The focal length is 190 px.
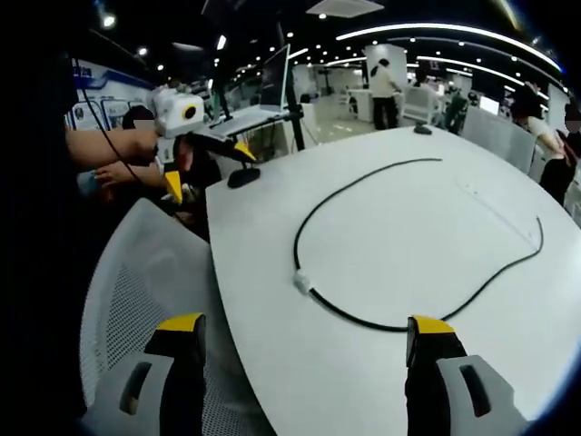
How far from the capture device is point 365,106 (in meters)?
3.287

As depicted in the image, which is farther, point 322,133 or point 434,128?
point 322,133

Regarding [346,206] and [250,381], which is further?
[346,206]

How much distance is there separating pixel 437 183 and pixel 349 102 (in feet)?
14.332

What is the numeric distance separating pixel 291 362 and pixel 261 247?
0.641 ft

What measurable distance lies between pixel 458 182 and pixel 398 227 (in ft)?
0.970

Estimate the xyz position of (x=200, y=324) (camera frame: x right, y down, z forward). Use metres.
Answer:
(-0.055, 0.056, 0.088)

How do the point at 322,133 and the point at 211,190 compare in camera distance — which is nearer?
the point at 211,190

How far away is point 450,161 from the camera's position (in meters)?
0.469

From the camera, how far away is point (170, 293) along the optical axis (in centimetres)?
21.1

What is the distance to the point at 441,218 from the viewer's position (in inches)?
11.78

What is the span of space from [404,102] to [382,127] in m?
0.882

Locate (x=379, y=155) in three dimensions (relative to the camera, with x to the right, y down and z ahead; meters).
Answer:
(0.251, -0.216, 0.529)

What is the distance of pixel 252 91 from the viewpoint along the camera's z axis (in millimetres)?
4261

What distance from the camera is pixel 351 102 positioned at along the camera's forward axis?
3.620 metres

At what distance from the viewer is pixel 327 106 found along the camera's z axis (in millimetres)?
4455

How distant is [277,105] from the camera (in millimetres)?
549
